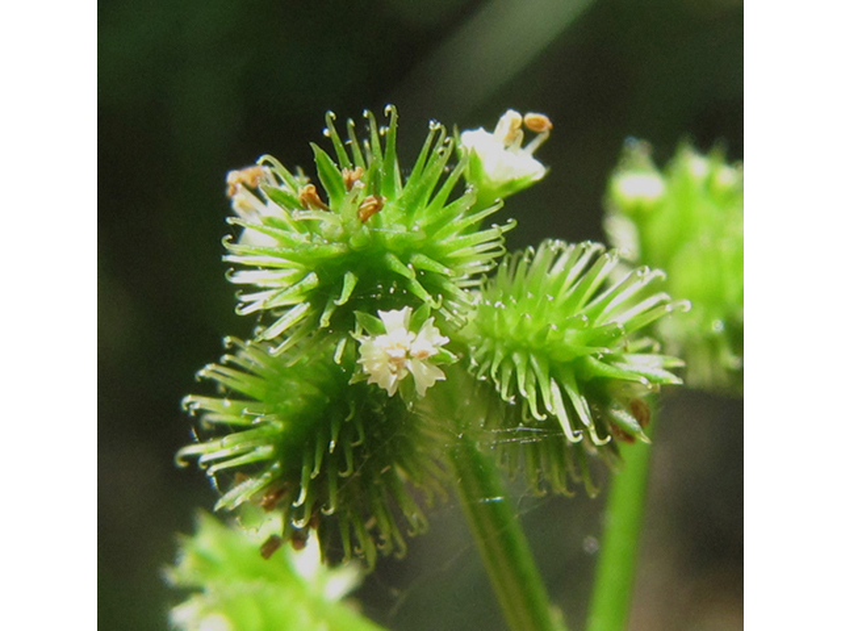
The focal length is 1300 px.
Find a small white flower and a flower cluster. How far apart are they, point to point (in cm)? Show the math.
Small white flower: pixel (509, 147), depth ≈ 2.8 cm
Flower cluster: pixel (410, 333), depth ≈ 2.4 cm
Gap in the image plane ≈ 0.4 cm
Depth gap = 2.8 - 2.4 = 0.4 cm
Distance = √(gap in the image plane² + depth gap²) = √(0.4² + 0.4²) = 0.6 cm
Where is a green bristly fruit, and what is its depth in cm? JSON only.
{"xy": [359, 235], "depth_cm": 2.4}
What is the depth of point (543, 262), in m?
0.027
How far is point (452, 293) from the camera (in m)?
0.025
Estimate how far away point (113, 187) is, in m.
0.042
